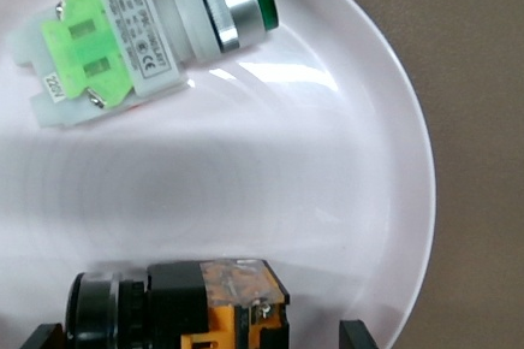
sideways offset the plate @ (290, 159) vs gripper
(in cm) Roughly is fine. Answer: That's 3 cm right.
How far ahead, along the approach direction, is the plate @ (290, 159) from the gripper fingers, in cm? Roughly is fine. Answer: Estimated 1 cm.
